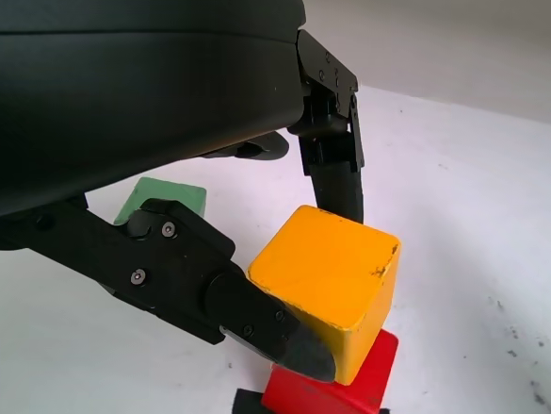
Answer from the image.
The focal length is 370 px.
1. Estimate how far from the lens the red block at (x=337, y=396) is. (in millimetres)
about 161 mm
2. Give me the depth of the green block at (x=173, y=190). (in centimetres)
about 22.2 cm
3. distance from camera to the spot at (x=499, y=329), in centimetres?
about 27.6 cm
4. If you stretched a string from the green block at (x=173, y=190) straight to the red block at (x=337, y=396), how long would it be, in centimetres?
about 14.1 cm
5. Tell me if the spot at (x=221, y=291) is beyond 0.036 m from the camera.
yes
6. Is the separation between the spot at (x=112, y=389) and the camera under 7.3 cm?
no
